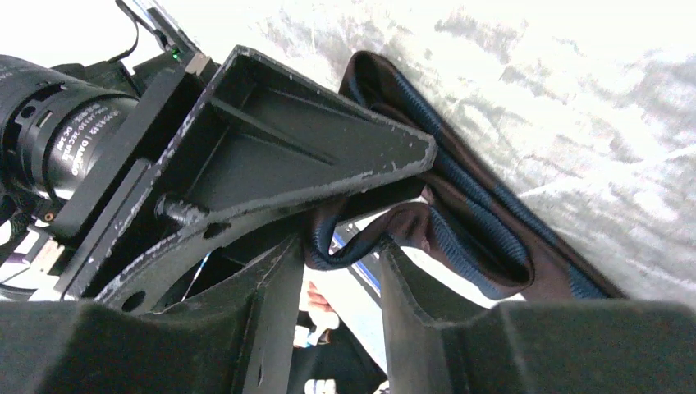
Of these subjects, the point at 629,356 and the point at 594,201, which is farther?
the point at 594,201

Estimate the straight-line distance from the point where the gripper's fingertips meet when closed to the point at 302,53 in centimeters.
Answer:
11.5

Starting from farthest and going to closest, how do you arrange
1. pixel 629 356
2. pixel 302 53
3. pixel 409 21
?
pixel 302 53
pixel 409 21
pixel 629 356

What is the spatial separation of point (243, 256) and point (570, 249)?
0.13 meters

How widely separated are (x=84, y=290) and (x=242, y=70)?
3.43 inches

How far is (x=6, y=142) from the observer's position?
143 mm

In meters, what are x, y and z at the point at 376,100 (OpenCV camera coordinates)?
(0.009, -0.040, 0.152)

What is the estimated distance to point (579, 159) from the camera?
0.10 m

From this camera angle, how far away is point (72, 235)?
4.30 inches

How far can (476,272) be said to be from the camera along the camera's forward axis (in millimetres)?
138

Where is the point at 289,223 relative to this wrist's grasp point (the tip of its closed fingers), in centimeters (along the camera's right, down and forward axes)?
(-2.3, -0.6, 0.9)

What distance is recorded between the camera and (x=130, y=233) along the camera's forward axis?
10.9 centimetres

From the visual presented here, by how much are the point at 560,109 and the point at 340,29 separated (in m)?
0.10

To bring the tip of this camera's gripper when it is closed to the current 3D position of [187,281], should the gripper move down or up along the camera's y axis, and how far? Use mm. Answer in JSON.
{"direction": "down", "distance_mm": 19}

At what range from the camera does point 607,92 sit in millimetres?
85

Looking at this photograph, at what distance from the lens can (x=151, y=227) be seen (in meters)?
0.12

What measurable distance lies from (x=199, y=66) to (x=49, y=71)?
89 millimetres

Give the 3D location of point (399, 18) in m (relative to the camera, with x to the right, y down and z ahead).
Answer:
(0.016, -0.063, 0.126)

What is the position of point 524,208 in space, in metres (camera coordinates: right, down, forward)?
(0.061, 0.005, 0.128)

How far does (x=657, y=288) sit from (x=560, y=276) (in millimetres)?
26

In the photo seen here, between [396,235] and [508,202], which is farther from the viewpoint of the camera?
[396,235]

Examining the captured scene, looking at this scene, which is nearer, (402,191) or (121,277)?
(121,277)

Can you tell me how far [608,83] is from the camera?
3.29 inches

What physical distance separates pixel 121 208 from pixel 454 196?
0.384 ft

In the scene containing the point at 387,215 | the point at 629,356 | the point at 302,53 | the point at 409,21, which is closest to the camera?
the point at 629,356

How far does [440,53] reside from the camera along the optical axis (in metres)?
0.12

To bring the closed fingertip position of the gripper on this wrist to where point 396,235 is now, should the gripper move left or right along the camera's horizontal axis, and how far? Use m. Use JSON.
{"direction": "right", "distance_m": 0.024}
